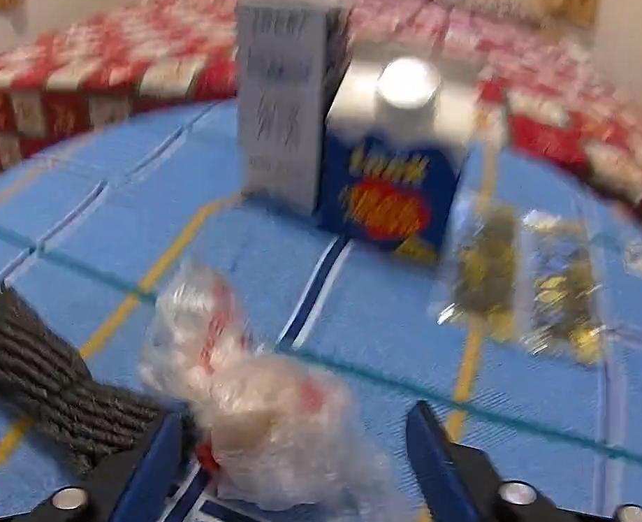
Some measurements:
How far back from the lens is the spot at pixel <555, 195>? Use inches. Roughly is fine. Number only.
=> 11
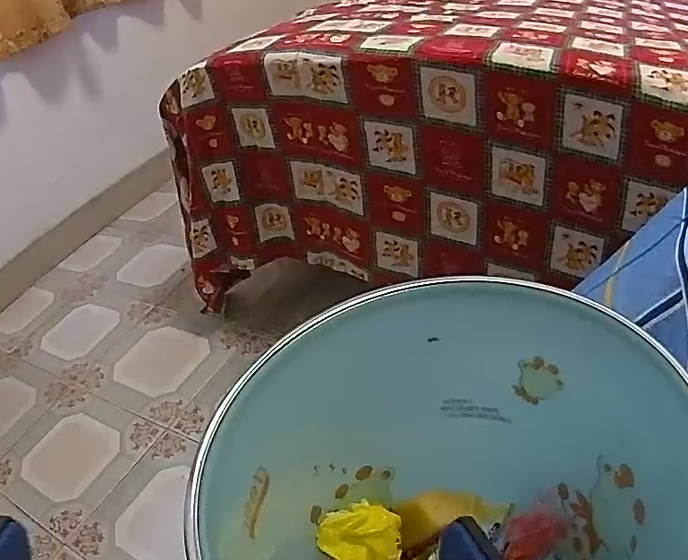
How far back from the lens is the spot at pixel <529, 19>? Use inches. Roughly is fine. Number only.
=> 34
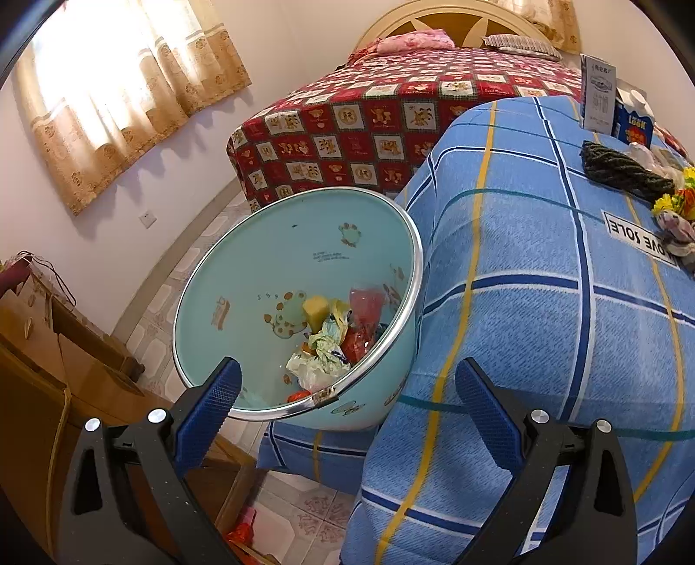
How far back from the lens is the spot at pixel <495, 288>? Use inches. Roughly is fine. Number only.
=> 5
